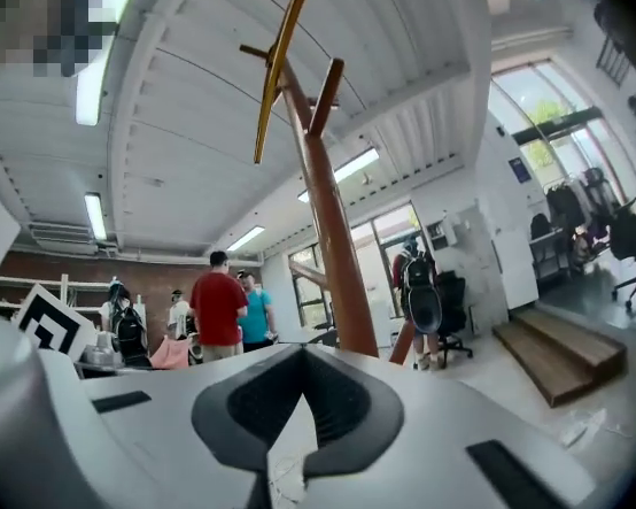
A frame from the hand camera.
Q1. What's the range from the camera to the rack at (331,220)?
A1. I'd estimate 0.16 meters.

Q2. Looking at this photo, would you say the surface at (167,159) is nearer to the camera than the surface at (293,186)?
A2. yes

Q3. Guess how far the surface at (451,247) is from the lens.
A3. I'd say 2.32 meters.

Q4. farther from camera: the surface at (173,351) or the surface at (216,125)?
A4. The surface at (173,351) is farther.

Q5. dist the surface at (216,125) to the rack at (331,220)?
A5. The distance is about 2.09 meters.

Q6. Which has the lower depth value, the surface at (444,211) or the surface at (196,299)?
A6. The surface at (196,299) is the nearer one.

Q7. How far would I have to move to get from the surface at (167,159) to the surface at (444,211) in a straight line?
A7. The distance is about 4.00 meters.

